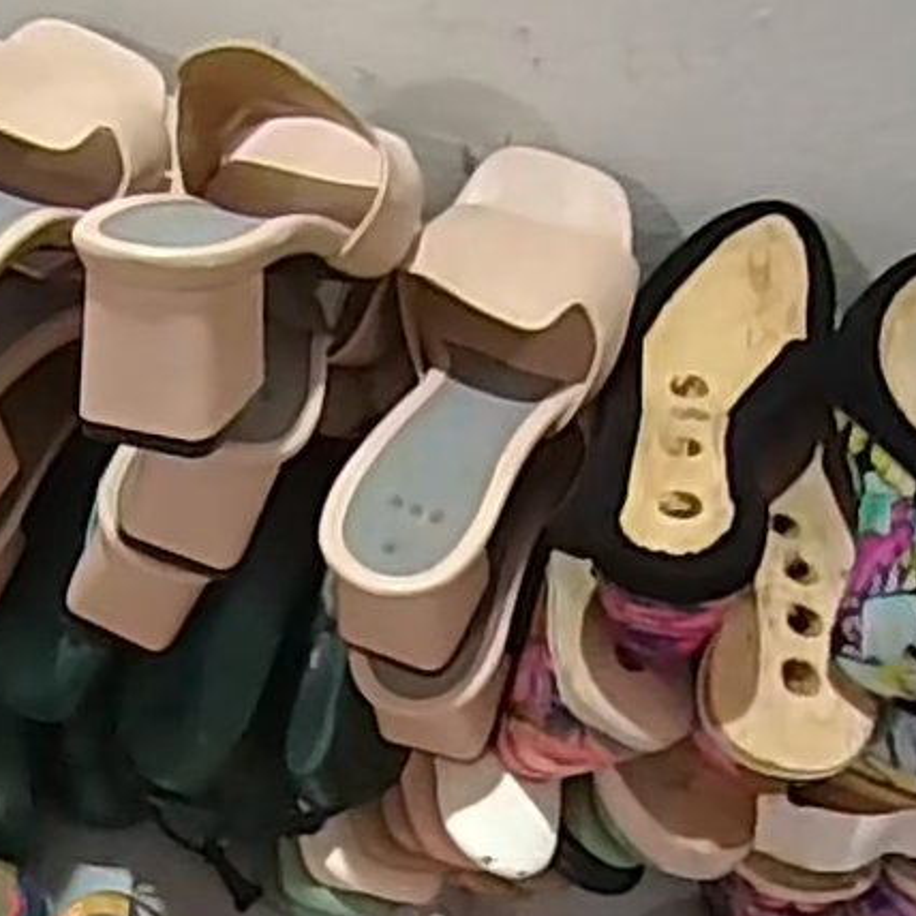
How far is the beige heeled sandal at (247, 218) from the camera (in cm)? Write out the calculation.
Endpoints: (328, 85), (99, 429)
Physical span ≈ 14.2 cm
Apparent span = √((328 − 99)² + (429 − 85)²) = 413 px
Focal length ≈ 1410 px
Depth = focal length × physical span / apparent span = 1410 × 14.2 / 413 = 48.5 cm
